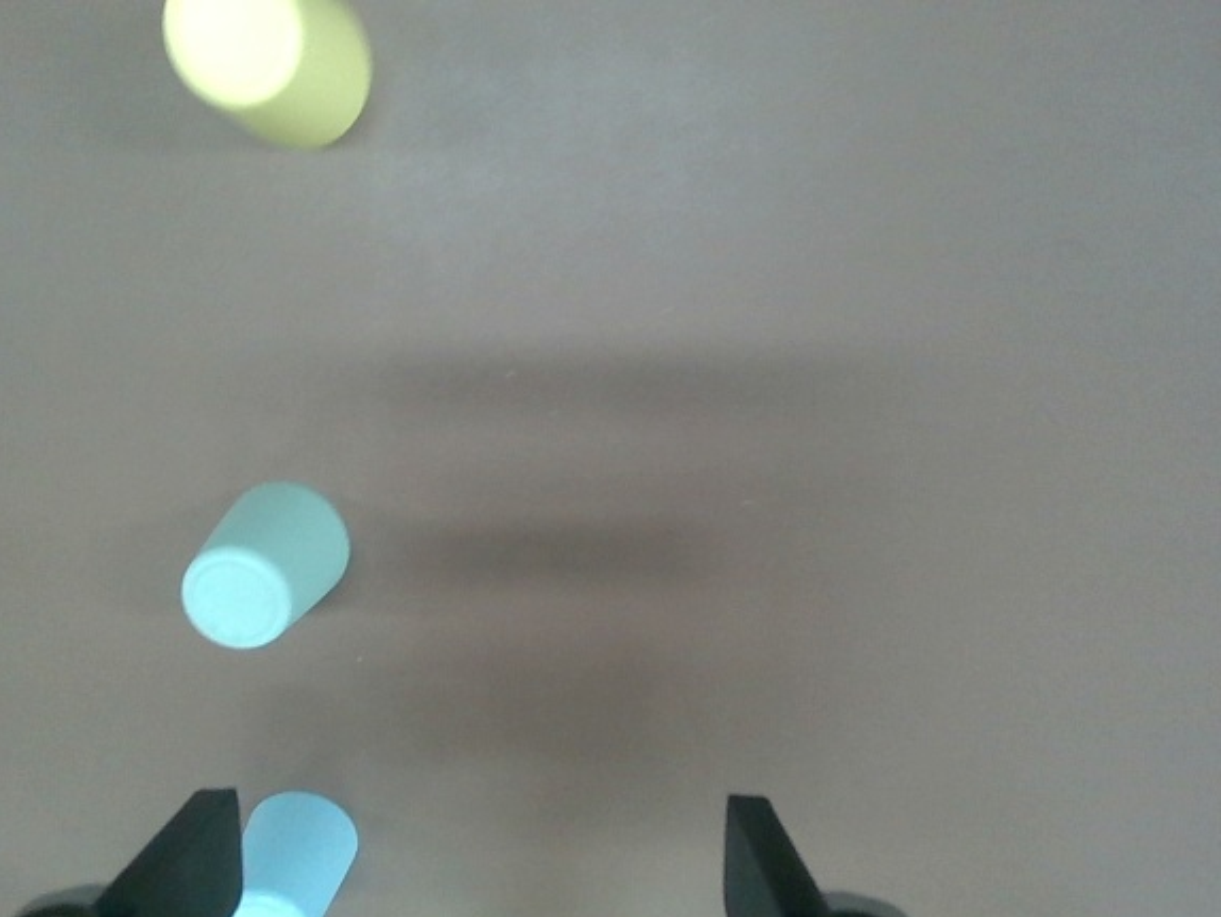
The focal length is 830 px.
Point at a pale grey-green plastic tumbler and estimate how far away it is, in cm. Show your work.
Position in the image: (277, 552)
Opposite edges: (198, 630), (326, 502)
Size in pixels = √((326 - 198)² + (630 - 502)²) = 181 px
Physical size ≈ 10.0 cm
Depth = focal length · physical size / size in pixels = 830 · 10.0 / 181 = 45.9 cm
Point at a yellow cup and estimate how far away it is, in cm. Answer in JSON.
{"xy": [281, 64], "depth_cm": 33.6}
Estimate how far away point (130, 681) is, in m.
0.523
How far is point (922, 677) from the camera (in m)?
0.511
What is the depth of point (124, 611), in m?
0.507
